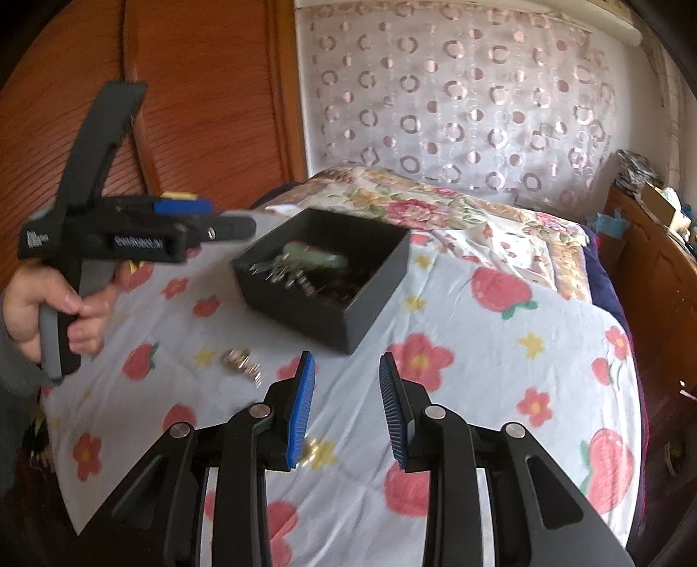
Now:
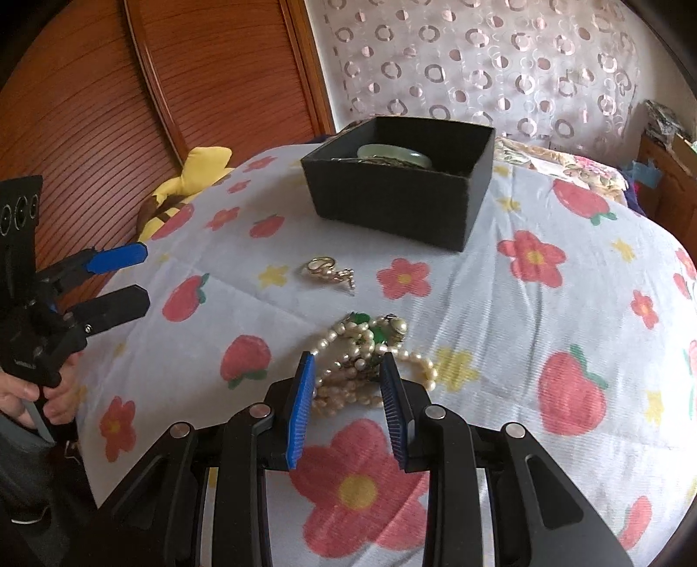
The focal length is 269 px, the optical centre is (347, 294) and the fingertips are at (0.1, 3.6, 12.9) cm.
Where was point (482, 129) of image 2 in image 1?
[397, 231]
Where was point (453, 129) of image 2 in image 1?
[371, 230]
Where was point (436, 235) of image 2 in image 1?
[332, 340]
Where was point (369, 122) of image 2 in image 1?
[300, 216]
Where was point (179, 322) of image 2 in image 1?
[134, 381]
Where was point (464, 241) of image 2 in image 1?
[351, 349]
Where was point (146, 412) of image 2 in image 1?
[110, 448]
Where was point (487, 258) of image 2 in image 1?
[371, 363]
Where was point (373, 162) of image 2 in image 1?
[285, 274]
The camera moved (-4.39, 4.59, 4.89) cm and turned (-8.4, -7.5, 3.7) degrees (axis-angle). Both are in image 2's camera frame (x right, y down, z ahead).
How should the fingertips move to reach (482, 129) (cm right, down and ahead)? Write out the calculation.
Same point in image 1: (397, 231)
Lens distortion: too large to triangulate
Depth ≈ 18.6 cm
Right of the camera ≈ 12.2 cm
Down from the camera ≈ -14.8 cm
From the fingertips = (right, down, depth) - fingertips = (12.2, -14.8, 18.6) - (0.1, 3.6, 12.9) = (12.1, -18.4, 5.7) cm
Would closing now pinch that exact spot? no
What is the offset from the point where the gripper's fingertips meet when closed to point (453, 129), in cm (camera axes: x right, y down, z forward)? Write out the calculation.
Same point in image 1: (371, 230)
Lens distortion: too large to triangulate
Depth ≈ 20.4 cm
Right of the camera ≈ 10.0 cm
Down from the camera ≈ -15.4 cm
From the fingertips = (right, down, depth) - fingertips = (10.0, -15.4, 20.4) - (0.1, 3.6, 12.9) = (9.9, -19.0, 7.5) cm
Would closing now pinch that exact spot? no
